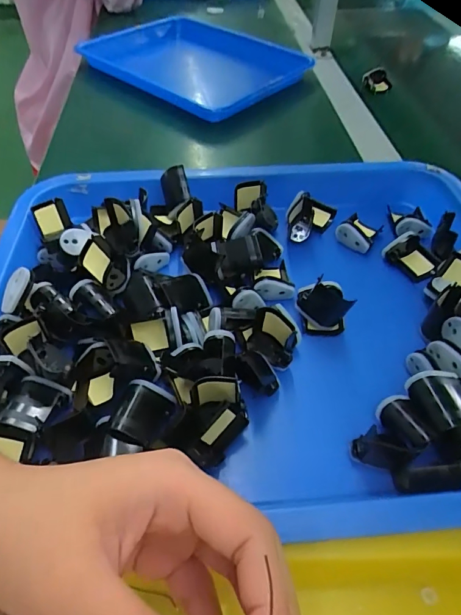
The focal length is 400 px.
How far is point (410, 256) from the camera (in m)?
0.35
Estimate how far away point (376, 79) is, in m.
0.62
